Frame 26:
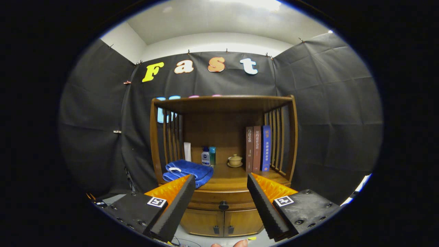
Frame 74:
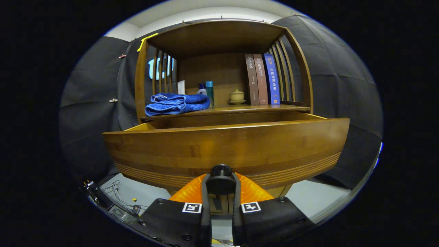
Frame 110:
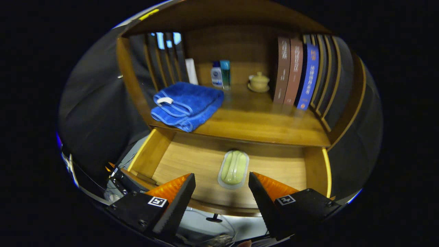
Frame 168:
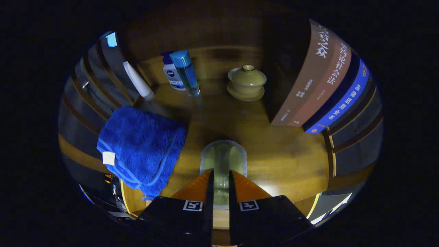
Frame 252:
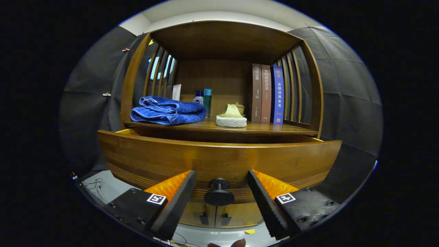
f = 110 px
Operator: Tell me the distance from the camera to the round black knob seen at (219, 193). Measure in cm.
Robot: 10.8
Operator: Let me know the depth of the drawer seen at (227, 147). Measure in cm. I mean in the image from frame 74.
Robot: 14.2
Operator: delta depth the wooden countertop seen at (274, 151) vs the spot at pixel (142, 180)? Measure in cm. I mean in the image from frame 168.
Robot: 6.6
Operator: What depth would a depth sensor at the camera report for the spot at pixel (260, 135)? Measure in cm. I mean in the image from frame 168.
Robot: 20.4
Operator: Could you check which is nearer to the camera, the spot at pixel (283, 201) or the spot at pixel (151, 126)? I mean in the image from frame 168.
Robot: spot at pixel (283, 201)
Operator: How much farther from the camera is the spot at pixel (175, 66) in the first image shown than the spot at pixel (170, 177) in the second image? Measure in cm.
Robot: 95.9
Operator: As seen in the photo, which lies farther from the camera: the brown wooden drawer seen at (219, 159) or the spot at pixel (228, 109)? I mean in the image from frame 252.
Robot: spot at pixel (228, 109)
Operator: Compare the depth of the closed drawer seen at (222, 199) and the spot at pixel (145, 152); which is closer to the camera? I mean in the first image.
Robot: closed drawer seen at (222, 199)
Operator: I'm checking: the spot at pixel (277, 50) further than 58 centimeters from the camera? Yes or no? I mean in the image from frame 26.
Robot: Yes
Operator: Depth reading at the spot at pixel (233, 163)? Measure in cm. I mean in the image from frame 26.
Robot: 60.0
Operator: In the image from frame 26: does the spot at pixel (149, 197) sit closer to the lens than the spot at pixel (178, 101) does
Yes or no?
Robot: Yes
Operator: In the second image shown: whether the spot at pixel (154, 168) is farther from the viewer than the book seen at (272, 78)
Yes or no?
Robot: No
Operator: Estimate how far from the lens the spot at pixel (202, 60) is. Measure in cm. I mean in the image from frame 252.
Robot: 50.0
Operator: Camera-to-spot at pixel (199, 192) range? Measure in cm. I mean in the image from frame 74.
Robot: 9.0
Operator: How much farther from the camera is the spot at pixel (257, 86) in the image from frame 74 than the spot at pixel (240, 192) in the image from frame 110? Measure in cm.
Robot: 16.3
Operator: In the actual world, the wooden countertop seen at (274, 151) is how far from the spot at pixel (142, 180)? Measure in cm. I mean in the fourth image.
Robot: 23.2
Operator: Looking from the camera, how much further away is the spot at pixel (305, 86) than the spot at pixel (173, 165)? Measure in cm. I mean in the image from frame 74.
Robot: 9.4
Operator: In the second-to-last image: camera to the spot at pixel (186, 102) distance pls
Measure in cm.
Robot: 25.8
